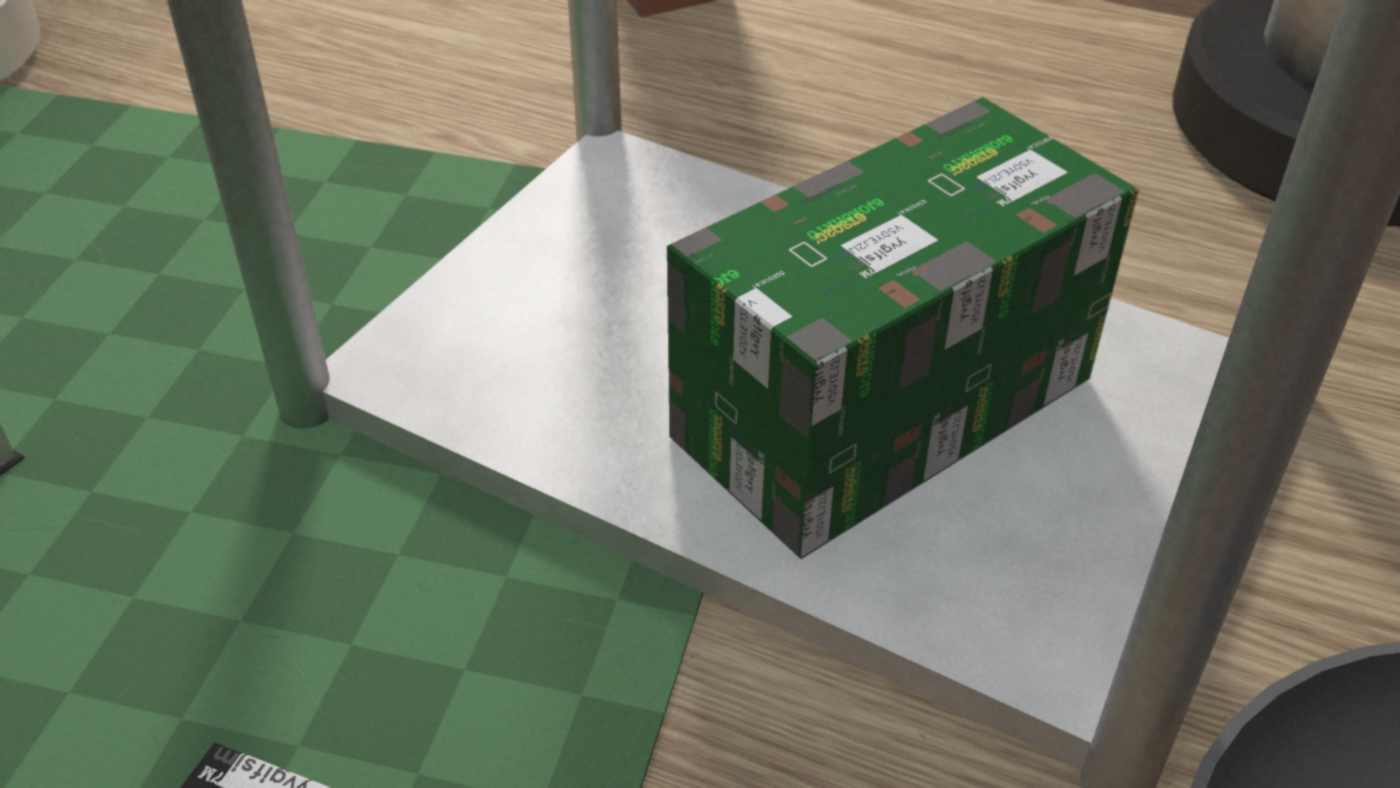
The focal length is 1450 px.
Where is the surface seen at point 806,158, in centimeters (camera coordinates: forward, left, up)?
(57.6, -4.2, 9.3)

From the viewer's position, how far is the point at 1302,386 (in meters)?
0.26

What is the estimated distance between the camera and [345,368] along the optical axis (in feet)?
1.52

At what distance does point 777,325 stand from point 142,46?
1.313 ft

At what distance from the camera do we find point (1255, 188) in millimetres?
555

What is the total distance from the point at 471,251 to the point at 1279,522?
0.28m

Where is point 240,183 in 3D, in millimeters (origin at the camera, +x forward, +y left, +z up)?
(397, 125, 57)

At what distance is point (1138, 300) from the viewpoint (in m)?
0.51

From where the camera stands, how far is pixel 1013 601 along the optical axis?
39.8 cm

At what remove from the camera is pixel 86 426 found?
18.20 inches

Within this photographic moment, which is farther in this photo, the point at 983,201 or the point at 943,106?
the point at 943,106

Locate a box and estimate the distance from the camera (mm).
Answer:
(889,317), 369 mm

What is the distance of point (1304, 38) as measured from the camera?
0.54 meters

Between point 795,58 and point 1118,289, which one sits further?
point 795,58

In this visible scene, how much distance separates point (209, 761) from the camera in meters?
0.33

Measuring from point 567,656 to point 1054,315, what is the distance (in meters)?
0.17

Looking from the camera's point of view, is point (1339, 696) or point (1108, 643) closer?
point (1339, 696)

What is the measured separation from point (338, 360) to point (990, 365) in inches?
8.11
